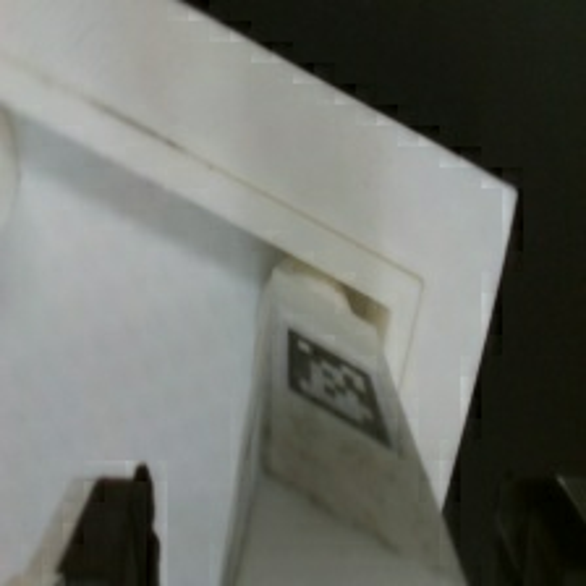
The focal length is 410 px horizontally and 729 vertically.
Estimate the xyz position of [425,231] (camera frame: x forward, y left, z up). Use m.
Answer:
(0.113, -0.035, 0.009)

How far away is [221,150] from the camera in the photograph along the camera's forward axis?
0.357 ft

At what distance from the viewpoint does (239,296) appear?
0.464ft

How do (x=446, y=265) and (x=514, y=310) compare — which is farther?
(x=514, y=310)

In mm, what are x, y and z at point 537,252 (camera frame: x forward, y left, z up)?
(143, -83, 7)

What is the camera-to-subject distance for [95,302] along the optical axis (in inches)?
5.55

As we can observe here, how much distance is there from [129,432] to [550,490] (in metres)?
0.13

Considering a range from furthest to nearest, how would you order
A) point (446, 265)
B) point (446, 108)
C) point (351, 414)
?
point (446, 108) → point (446, 265) → point (351, 414)

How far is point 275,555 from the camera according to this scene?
0.179ft

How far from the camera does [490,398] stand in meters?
0.15

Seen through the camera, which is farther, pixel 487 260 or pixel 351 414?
pixel 487 260

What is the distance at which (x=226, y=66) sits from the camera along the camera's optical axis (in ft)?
0.35

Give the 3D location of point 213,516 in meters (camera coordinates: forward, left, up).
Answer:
(0.154, 0.031, -0.048)

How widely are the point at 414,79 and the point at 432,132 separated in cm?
1.2

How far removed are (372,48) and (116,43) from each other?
0.07 meters

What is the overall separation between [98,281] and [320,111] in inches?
3.29

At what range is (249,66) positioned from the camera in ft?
0.35

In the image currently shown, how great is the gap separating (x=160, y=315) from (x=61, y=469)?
1.99 inches

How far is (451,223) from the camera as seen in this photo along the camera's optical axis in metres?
0.11

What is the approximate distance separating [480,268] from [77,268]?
0.13 m

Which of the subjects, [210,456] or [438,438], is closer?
[438,438]

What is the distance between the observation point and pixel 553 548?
6.9cm

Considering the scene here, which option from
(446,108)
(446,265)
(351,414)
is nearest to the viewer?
(351,414)
